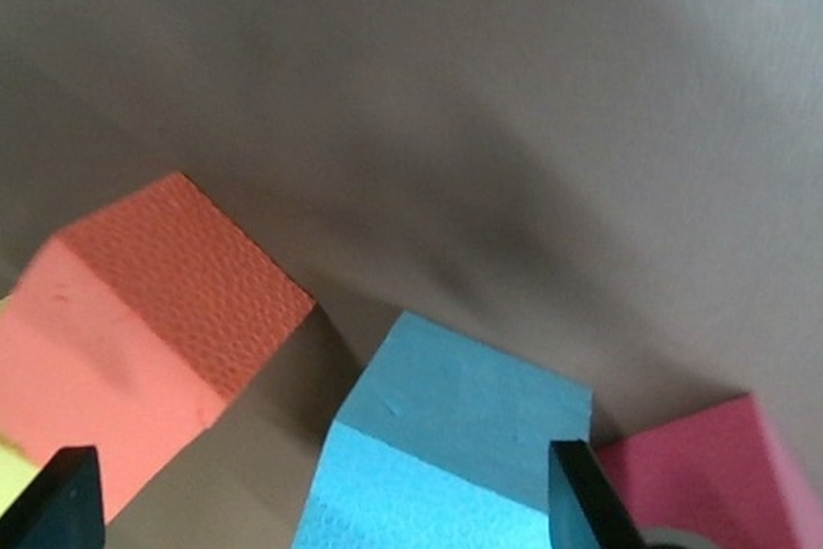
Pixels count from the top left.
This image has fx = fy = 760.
Work out how much the end effector should move sideways and vertically to point at the light blue block near (432,504). Use centimetres. Digits only. Positive means right and up.
Answer:
[2.3, -1.1]
